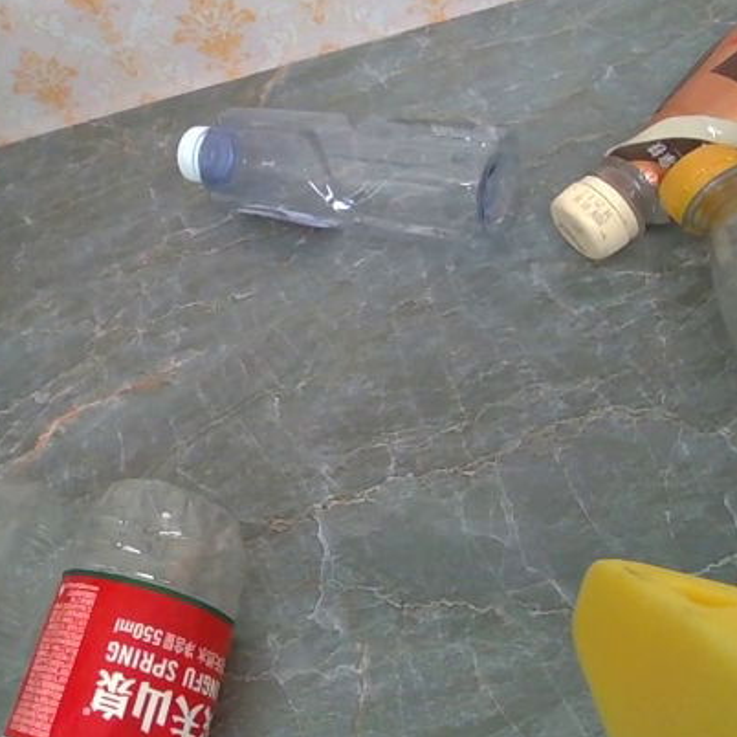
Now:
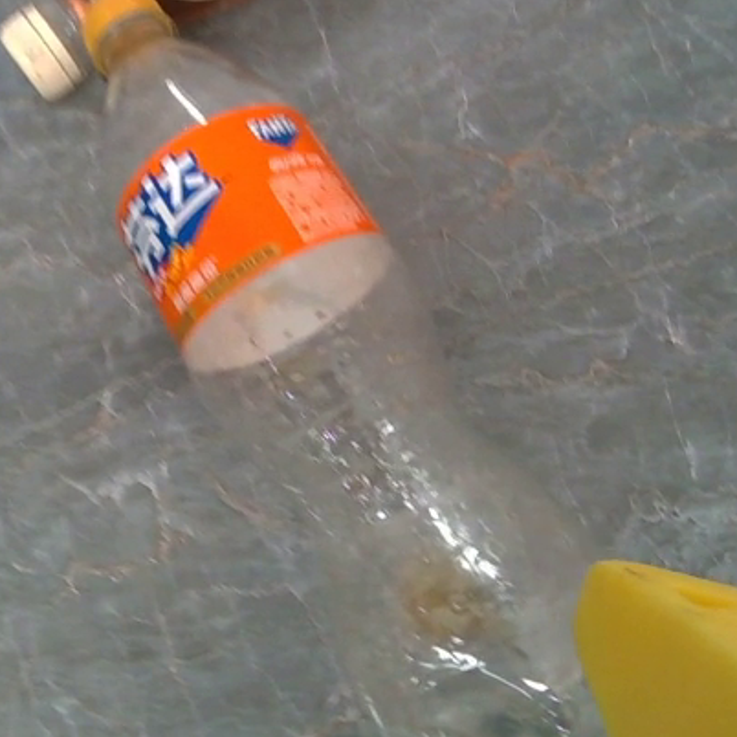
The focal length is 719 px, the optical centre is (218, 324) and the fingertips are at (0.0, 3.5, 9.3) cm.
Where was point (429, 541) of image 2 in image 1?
out of view
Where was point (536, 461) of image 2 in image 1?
out of view
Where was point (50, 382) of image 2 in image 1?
[663, 538]
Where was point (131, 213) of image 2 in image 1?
out of view
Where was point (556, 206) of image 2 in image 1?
out of view
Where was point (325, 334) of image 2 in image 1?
out of view
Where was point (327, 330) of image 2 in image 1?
out of view
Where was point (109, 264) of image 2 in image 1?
[707, 417]
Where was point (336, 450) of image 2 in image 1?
out of view
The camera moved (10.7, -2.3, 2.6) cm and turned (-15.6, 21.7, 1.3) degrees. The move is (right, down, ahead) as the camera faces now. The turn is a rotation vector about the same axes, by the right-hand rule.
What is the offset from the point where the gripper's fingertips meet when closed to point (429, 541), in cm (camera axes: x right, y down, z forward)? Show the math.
In image 1: out of view, so can't triangulate
Estimated depth ~ 19.7 cm
Right of the camera = (x - centre x) * depth / focal length = (429 - 218) * 19.7 / 719 = 5.8 cm
Down from the camera = (y - centre y) * depth / focal length = (541 - 324) * 19.7 / 719 = 5.9 cm
From the fingertips = (right, down, depth) - fingertips = (5.8, 5.9, 19.7) - (0.0, 3.5, 9.3) = (5.8, 2.4, 10.4) cm
Would closing now pinch that exact spot? no
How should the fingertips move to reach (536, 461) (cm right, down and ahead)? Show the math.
In image 1: out of view, so can't triangulate
Estimated depth ~ 22.8 cm
Right of the camera = (x - centre x) * depth / focal length = (536 - 218) * 22.8 / 719 = 10.1 cm
Down from the camera = (y - centre y) * depth / focal length = (461 - 324) * 22.8 / 719 = 4.3 cm
From the fingertips = (right, down, depth) - fingertips = (10.1, 4.3, 22.8) - (0.0, 3.5, 9.3) = (10.1, 0.8, 13.5) cm
Would closing now pinch that exact spot? no
